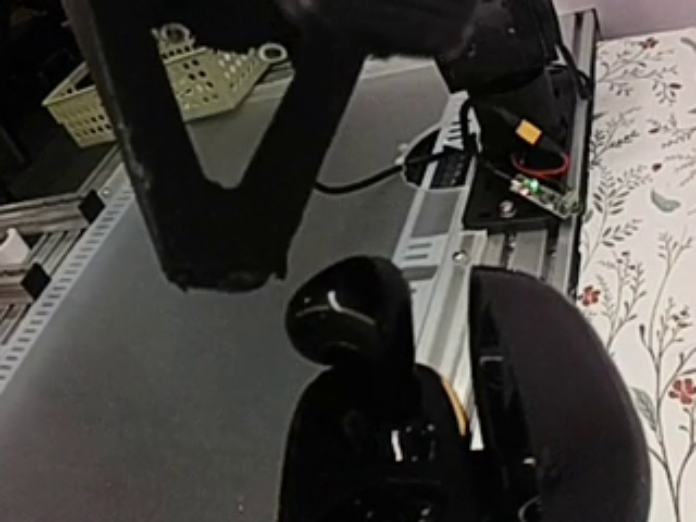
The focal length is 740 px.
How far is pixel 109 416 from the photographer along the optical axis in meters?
0.52

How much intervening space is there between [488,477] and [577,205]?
42.6cm

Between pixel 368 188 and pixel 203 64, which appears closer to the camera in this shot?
pixel 368 188

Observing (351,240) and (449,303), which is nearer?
(449,303)

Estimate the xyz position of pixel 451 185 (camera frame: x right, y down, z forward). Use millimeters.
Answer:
(79, -57, 564)

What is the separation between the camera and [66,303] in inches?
26.03

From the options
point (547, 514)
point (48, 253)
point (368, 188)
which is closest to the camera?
point (547, 514)

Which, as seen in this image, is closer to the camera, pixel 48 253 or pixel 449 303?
pixel 449 303

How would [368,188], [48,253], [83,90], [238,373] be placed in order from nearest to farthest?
[238,373], [368,188], [48,253], [83,90]

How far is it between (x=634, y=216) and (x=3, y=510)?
19.23 inches

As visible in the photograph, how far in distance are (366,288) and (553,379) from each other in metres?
0.03

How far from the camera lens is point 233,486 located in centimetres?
43.0

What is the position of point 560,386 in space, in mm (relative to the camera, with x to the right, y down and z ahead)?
(26, 16, 89)

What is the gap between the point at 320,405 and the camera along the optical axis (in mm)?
96

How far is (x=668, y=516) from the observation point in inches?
12.22

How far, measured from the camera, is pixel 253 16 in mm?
139

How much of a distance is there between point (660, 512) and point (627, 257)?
175 mm

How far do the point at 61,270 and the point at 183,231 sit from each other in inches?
26.10

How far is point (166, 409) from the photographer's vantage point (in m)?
0.50

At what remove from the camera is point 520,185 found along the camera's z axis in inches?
19.63

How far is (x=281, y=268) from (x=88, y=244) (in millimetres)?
670

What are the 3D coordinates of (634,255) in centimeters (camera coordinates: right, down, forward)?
(17.7, -0.1, 43.7)

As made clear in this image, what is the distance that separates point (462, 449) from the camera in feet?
0.29
